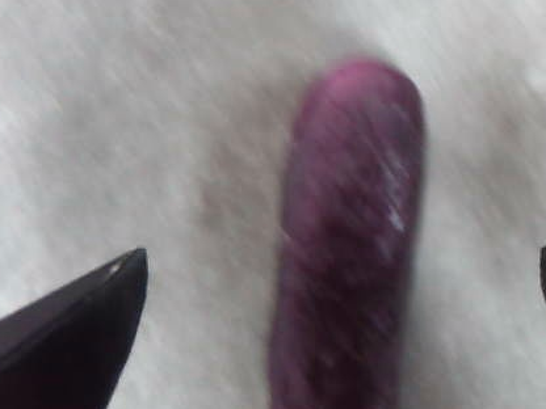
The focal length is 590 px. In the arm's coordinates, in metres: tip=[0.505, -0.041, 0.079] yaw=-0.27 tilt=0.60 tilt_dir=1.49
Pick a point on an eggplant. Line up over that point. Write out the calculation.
Eggplant: at (347, 247)
Spot straight below the gripper: (359, 266)
Error right in the picture ≈ -0.004 m
Error up in the picture ≈ 0.005 m
Picture right, in the arm's axes = (cos(yaw), sin(yaw)) = (cos(-0.27), sin(-0.27)) = (0.964, -0.267)
Picture up, in the arm's axes = (-sin(yaw), cos(yaw)) = (0.267, 0.964)
Move = error right · picture right + error up · picture up = -0.004 · (0.964, -0.267) + 0.005 · (0.267, 0.964) = (-0.003, 0.006) m
Goal = tip + move = (0.505, -0.041) + (-0.003, 0.006) = (0.502, -0.035) m
Distance to move = √((-0.003)² + 0.006²) = 0.007 m
Lined up before moving (within 0.02 m)? 0.007 < 0.02, so yes
